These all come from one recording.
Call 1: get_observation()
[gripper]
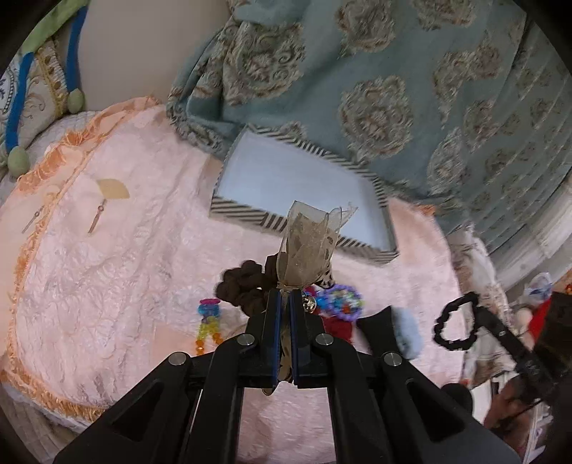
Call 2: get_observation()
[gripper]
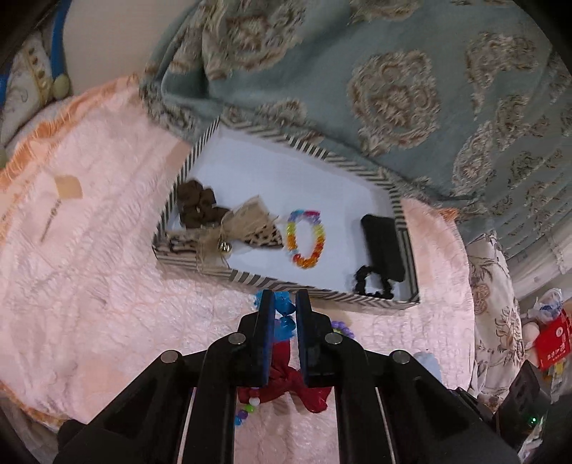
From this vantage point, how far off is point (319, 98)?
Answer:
32.5 centimeters.
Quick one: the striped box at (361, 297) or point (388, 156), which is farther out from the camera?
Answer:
Point (388, 156).
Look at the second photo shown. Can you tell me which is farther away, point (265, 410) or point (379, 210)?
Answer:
Point (379, 210).
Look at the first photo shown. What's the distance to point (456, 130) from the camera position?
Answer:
46.6 centimeters.
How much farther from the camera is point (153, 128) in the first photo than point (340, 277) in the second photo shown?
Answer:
8.0 centimeters.
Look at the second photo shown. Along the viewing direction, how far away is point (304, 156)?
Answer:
33.7 centimeters.
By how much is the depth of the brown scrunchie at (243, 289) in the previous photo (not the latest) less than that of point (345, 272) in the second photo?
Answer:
13.4 centimeters.
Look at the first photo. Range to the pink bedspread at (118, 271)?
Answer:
19.5 centimeters.
